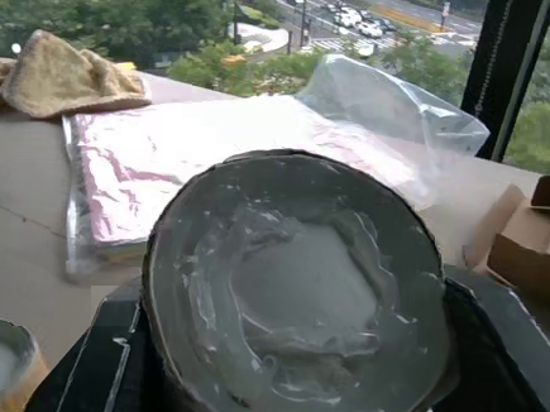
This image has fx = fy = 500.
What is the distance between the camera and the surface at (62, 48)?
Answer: ~65.1 cm.
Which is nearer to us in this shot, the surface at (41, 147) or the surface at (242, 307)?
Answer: The surface at (242, 307).
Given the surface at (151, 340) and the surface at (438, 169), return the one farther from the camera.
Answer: The surface at (438, 169).
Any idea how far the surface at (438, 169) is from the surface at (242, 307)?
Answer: ~42.2 cm.
